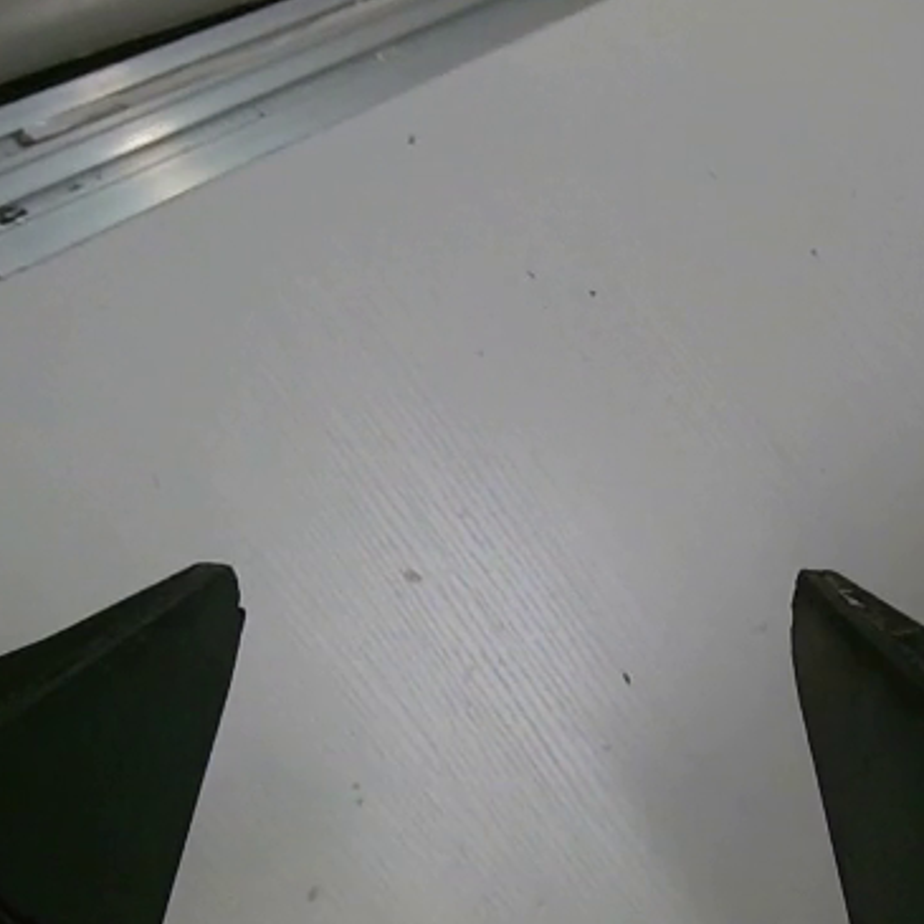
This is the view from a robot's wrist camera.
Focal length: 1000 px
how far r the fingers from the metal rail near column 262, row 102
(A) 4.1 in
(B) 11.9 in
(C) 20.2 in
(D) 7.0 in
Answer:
B
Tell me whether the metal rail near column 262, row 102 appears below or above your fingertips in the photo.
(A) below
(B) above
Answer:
B
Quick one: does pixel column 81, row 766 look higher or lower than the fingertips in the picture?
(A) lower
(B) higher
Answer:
A
